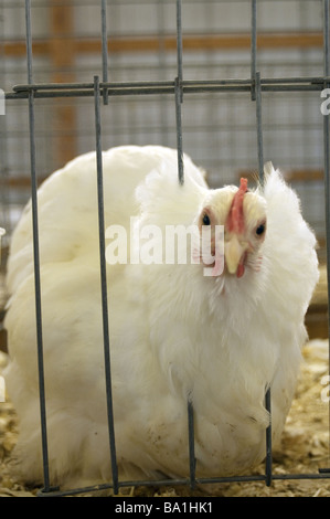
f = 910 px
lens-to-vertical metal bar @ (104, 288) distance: 54.6 cm
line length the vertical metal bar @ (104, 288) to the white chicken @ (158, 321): 4.4 cm
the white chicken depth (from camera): 56.7 cm
